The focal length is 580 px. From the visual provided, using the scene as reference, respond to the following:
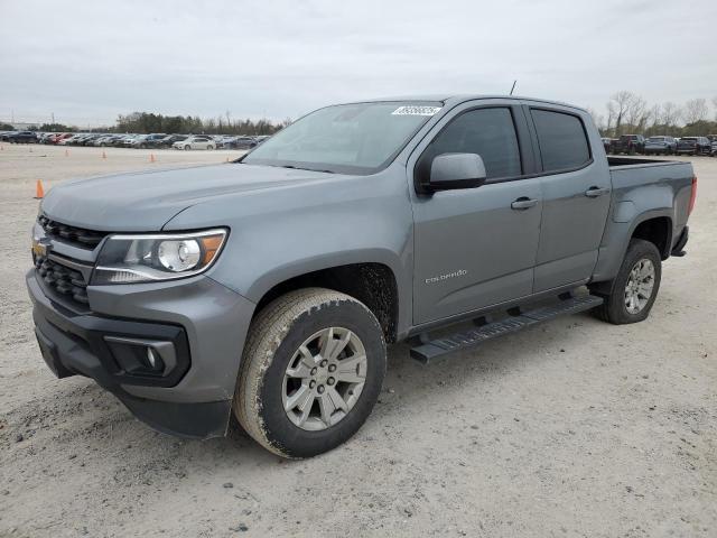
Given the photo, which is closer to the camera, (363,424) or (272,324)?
(272,324)

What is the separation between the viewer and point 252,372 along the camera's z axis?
2625 millimetres

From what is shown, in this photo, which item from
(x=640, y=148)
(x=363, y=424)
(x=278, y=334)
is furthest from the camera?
(x=640, y=148)

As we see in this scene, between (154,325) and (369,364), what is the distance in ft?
3.71

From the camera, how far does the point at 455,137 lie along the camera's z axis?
3.55m

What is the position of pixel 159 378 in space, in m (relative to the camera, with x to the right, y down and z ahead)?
(-0.84, 0.46, 2.46)

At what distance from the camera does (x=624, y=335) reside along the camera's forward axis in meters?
4.84

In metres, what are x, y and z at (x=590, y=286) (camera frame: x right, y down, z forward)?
(1.98, 0.15, 4.94)

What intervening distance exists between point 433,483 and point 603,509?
0.76m

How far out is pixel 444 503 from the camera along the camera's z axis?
2.60 m

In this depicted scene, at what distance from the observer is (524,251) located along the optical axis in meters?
3.87

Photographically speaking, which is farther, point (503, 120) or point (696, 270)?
point (696, 270)

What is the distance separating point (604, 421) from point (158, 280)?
259 cm

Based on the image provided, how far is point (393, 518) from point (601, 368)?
2.33m

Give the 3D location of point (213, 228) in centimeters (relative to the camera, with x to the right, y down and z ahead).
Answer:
(-62, -17, 247)

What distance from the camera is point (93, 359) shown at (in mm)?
2541

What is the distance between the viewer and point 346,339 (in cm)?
290

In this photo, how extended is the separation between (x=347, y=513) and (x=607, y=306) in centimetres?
336

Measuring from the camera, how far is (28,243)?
7656 millimetres

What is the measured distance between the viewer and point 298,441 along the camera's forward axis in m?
2.81

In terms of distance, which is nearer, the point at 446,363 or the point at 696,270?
the point at 446,363

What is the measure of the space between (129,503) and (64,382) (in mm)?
1452

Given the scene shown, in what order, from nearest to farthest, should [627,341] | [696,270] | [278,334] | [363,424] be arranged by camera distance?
[278,334]
[363,424]
[627,341]
[696,270]
